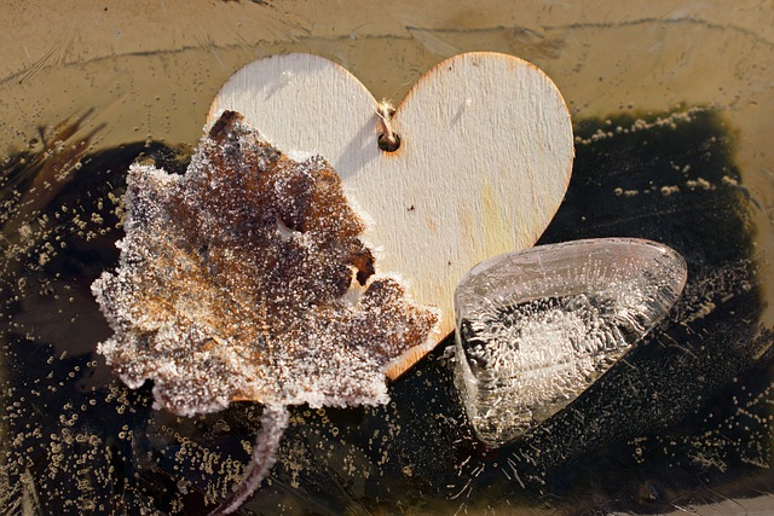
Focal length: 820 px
Would a ruler show the white wooden heart as wider than 4 centimetres? Format: JSON
Answer: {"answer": true}
How about the clear ice piece, does it exceed 7 centimetres across? Format: JSON
Answer: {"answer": false}
How much does the clear ice piece measure along its longest side? (Unit: cm) Format: JSON
Answer: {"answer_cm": 5.5}
Checking: how far is the clear ice piece from my camera right now? (Unit: cm) Format: JSON
Answer: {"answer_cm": 17.9}
The clear ice piece at [554, 325] to the white wooden heart at [437, 164], how far? (Unit: cm) Format: JSON
Answer: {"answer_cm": 4.4}
